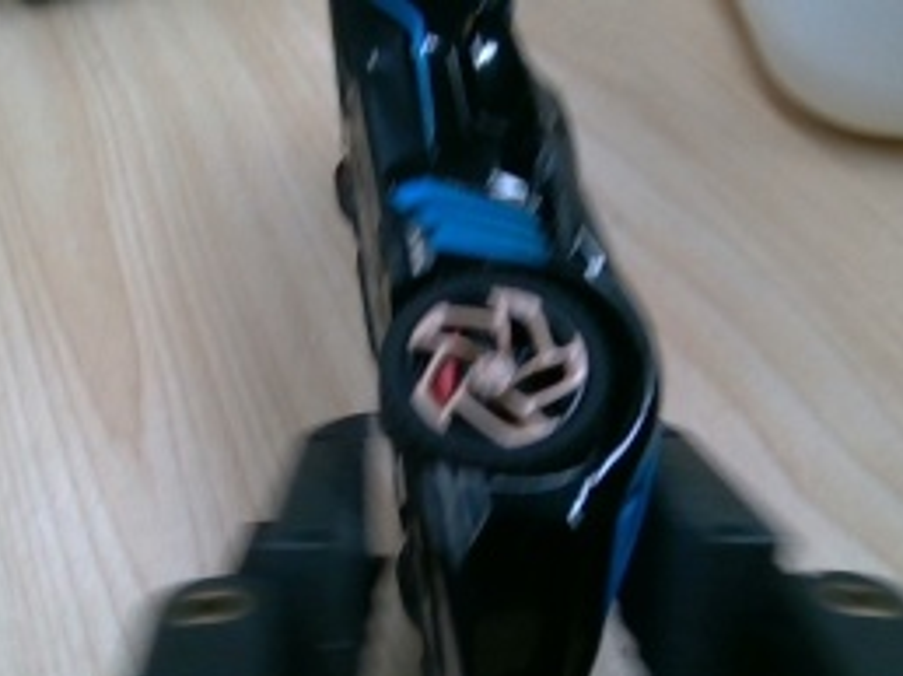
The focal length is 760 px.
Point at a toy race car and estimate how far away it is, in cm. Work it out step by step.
Location: (505, 334)
Opposite edges: (380, 398), (653, 355)
Apparent size = sqrt((653 - 380)**2 + (398 - 355)**2) = 276 px
Real size ~ 2.5 cm
Distance from the camera = focal length * real size / apparent size = 760 * 2.5 / 276 = 6.9 cm
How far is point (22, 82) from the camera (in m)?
0.18
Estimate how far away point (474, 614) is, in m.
0.07
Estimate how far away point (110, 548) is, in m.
0.13
